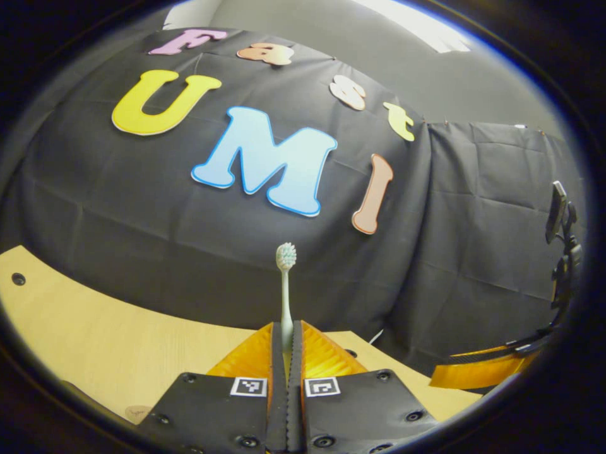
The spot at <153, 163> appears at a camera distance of 0.372 m.
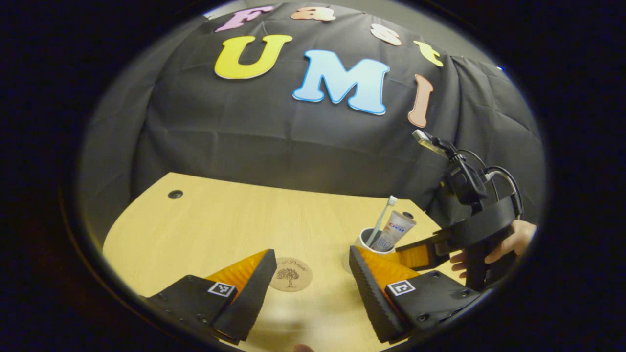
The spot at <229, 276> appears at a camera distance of 0.078 m.
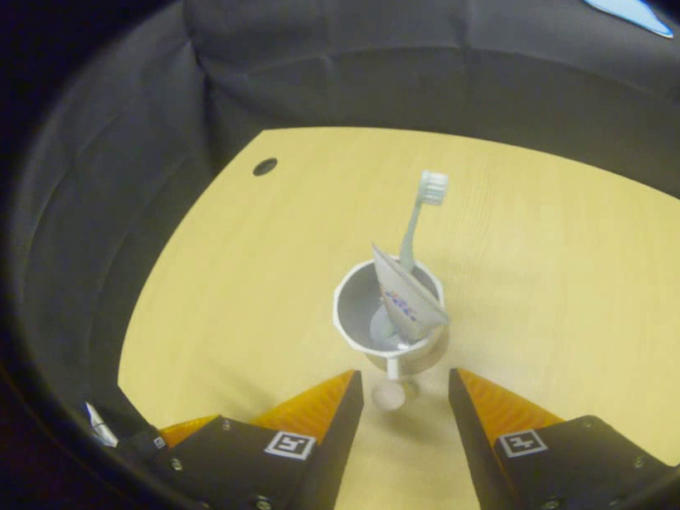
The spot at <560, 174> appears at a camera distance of 0.307 m.
